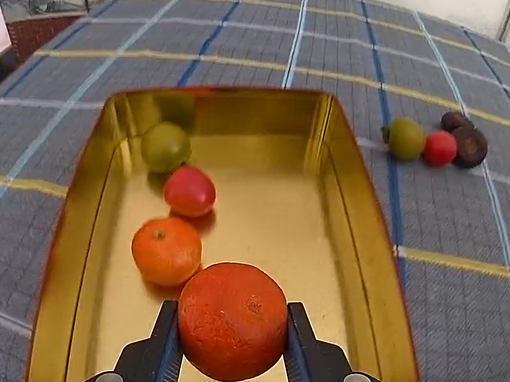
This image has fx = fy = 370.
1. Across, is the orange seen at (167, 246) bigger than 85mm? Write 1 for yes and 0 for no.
0
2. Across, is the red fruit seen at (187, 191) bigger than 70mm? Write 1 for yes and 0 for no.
0
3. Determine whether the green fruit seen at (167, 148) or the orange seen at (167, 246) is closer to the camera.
The orange
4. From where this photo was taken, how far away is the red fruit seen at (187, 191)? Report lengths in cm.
23.6cm
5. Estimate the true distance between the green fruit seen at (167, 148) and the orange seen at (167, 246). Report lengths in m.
0.086m
